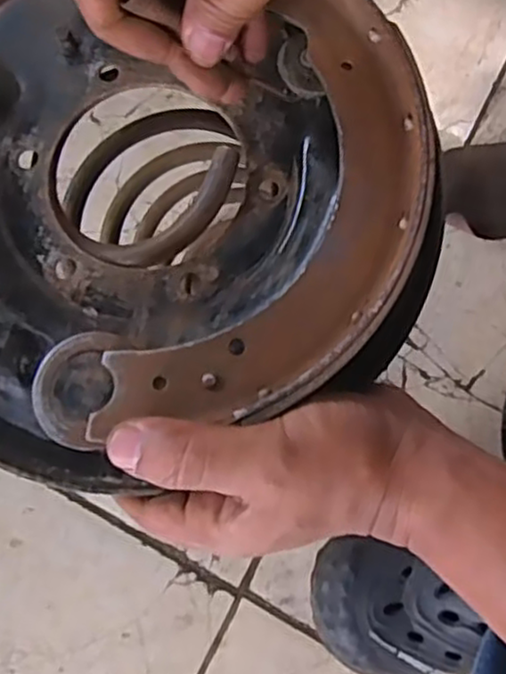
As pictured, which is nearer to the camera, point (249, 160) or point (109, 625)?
point (249, 160)

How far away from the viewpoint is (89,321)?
12.53 inches

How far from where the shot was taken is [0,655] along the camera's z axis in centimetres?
62.1

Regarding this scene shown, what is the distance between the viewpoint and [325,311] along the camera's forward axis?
29.1cm

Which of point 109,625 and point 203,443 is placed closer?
point 203,443

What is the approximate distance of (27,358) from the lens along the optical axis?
0.309m

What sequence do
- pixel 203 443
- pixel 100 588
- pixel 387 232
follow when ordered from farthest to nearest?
pixel 100 588 → pixel 387 232 → pixel 203 443

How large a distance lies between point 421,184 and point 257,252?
82mm

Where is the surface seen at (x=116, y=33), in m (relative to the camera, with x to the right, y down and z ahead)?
(-0.051, -0.114, 0.250)

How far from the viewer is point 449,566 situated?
26.9 cm

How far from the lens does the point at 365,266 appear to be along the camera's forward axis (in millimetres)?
293

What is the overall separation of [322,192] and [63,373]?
133 mm

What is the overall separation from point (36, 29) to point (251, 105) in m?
0.112

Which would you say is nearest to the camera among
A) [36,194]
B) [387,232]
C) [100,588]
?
[387,232]

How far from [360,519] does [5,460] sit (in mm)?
150

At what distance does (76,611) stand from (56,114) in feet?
1.400

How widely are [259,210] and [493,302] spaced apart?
0.362m

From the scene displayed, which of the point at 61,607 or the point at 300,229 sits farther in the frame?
the point at 61,607

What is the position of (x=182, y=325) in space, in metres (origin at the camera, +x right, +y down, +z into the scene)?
(-0.031, -0.007, 0.317)

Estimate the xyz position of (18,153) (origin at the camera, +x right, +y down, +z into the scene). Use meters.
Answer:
(-0.111, -0.088, 0.329)

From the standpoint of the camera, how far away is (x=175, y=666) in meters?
0.613

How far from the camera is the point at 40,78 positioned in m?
0.330

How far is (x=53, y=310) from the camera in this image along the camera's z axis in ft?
1.041
